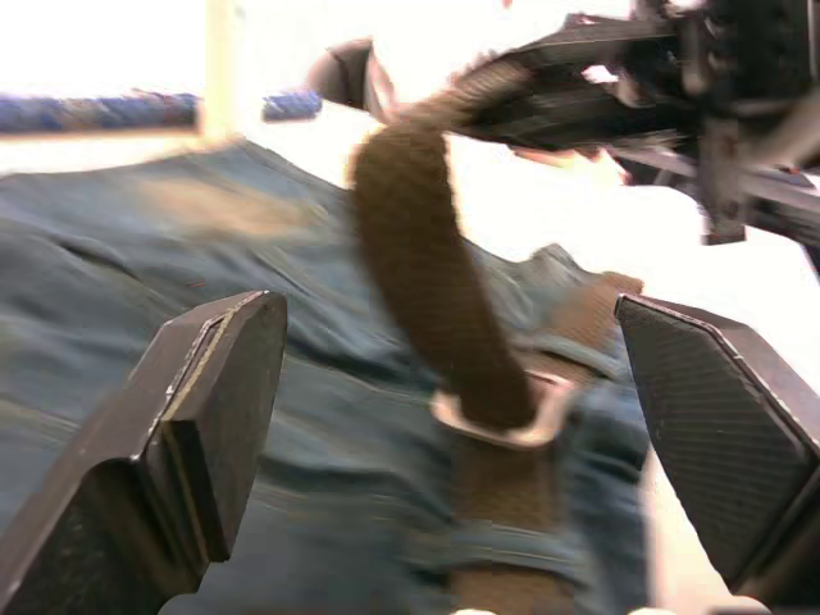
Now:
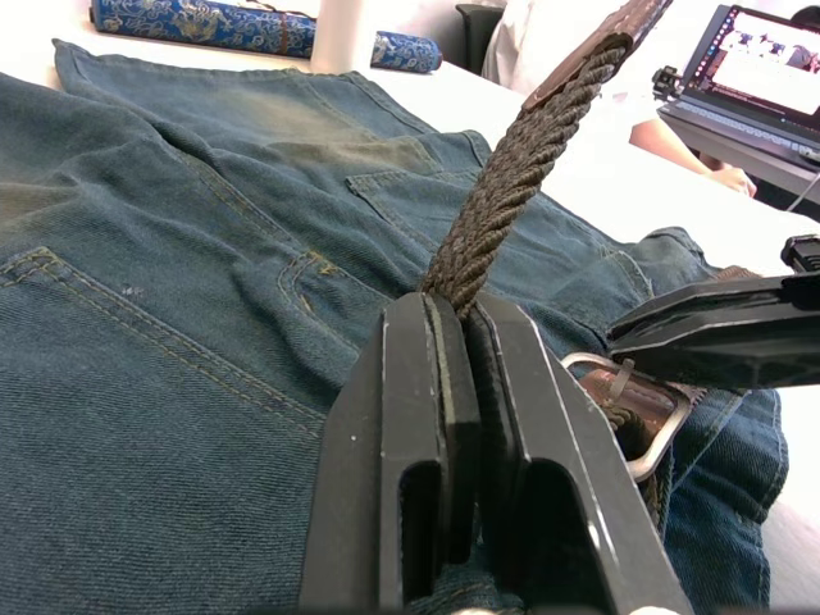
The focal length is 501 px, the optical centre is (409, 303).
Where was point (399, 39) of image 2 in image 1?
[283, 100]
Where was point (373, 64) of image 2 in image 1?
[262, 124]
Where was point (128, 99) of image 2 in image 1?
[29, 218]
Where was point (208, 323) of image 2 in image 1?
hidden
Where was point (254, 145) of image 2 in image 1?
[160, 238]
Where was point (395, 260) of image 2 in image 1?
[310, 327]
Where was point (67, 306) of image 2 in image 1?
[19, 443]
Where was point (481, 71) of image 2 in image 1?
[363, 103]
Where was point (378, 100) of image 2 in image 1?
[275, 166]
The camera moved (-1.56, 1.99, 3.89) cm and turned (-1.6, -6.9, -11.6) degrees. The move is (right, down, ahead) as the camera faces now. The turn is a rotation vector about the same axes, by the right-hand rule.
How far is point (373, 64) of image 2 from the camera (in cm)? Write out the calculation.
Match in image 1: (262, 124)
Lens distortion: small
Without the rotation = (262, 124) rotated by (1.6, 6.9, 11.6) degrees = (363, 93)
Disparity in y = 93 - 64 = 29 px
Pixels from centre = 93 - 303 = -210 px
Depth = (focal length * move down - pixels from centre * move ahead) / disparity = (501 * 1.99 - (-210) * 3.89) / 29 = (996.99 - (-816.9)) / 29 = 1813.89 / 29 = 62.5 cm
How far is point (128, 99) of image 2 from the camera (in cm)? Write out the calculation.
Match in image 1: (29, 218)
Lens distortion: small
Without the rotation = (29, 218) rotated by (1.6, 6.9, 11.6) degrees = (138, 147)
Disparity in y = 147 - 99 = 48 px
Pixels from centre = 147 - 303 = -156 px
Depth = (focal length * move down - pixels from centre * move ahead) / disparity = (501 * 1.99 - (-156) * 3.89) / 48 = (996.99 - (-606.84)) / 48 = 1603.83 / 48 = 33.4 cm
